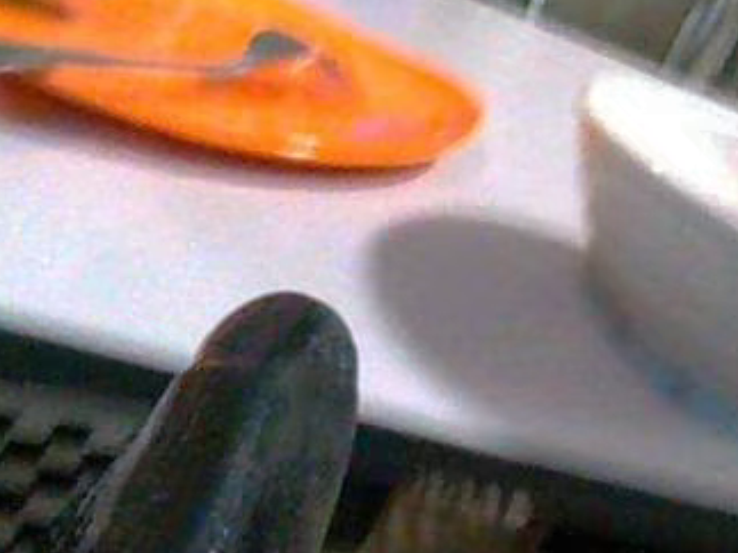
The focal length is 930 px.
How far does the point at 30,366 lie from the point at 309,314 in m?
0.12

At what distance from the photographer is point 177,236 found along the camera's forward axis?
251 mm

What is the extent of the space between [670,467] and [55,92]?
0.21 metres

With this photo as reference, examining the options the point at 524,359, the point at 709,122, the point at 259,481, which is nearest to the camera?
the point at 259,481

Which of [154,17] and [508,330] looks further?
[154,17]

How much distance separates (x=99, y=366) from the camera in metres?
0.20

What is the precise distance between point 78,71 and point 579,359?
0.17 m

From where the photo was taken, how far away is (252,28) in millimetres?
432

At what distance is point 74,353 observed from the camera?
0.20 metres

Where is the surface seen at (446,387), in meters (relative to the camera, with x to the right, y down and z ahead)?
(0.019, 0.028, 0.232)

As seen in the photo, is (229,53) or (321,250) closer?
(321,250)

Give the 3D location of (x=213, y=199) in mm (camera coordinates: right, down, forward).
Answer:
(-45, -22, 276)

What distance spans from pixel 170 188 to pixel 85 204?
0.099ft

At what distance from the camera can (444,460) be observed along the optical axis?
210 millimetres

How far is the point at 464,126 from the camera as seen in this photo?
0.39 meters

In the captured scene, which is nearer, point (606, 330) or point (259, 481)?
point (259, 481)

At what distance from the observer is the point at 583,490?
216 millimetres

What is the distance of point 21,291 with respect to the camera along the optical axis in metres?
0.21

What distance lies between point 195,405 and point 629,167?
16.9cm

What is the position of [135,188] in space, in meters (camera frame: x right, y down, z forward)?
(-0.064, -0.025, 0.266)

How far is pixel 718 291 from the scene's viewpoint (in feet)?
0.69

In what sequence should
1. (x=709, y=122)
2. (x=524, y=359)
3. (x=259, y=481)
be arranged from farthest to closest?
1. (x=709, y=122)
2. (x=524, y=359)
3. (x=259, y=481)

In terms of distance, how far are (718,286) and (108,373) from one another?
0.14 m
